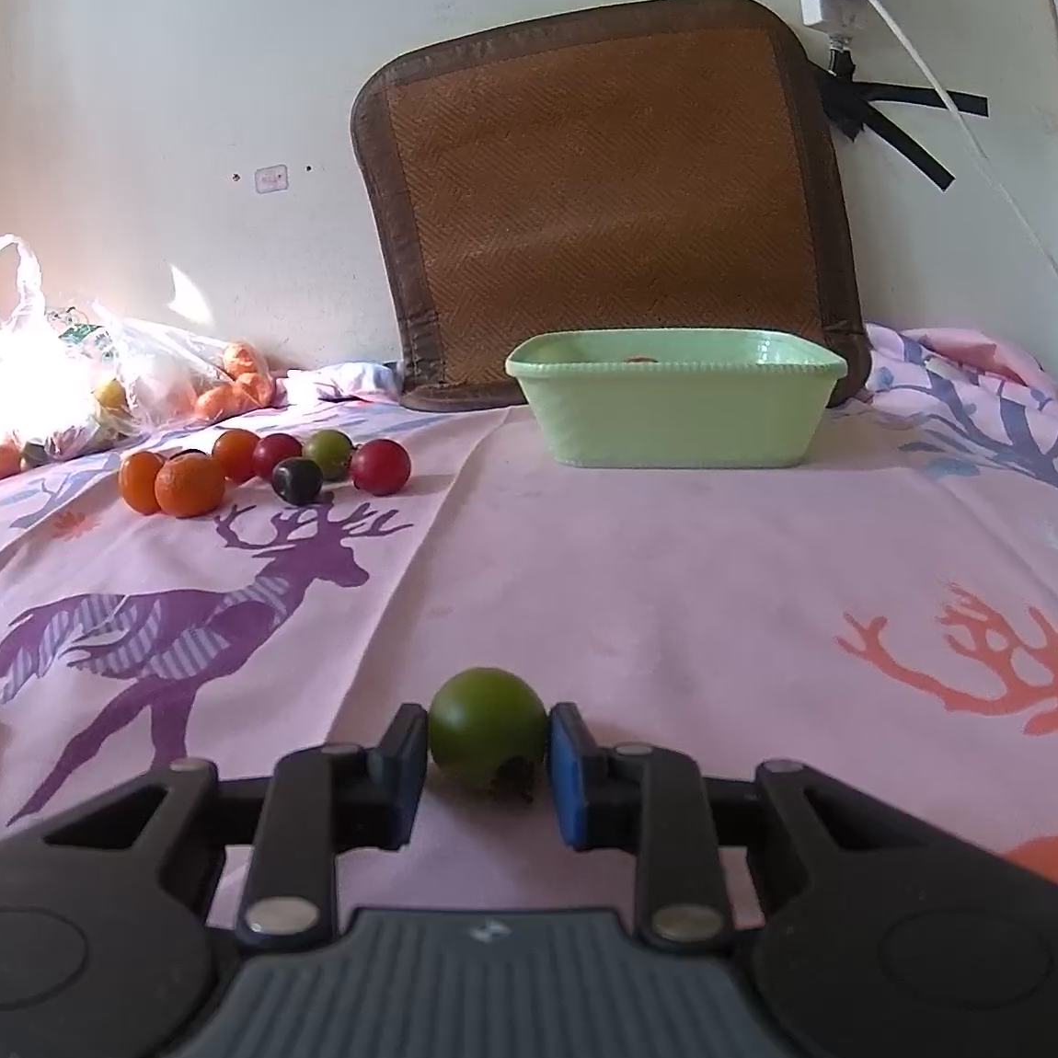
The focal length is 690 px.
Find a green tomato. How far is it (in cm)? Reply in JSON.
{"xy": [487, 721], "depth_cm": 12.8}
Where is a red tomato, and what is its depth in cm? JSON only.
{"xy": [379, 467], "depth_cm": 31.4}
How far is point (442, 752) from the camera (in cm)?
13.1
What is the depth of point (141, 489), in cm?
32.7
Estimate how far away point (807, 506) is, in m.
0.262
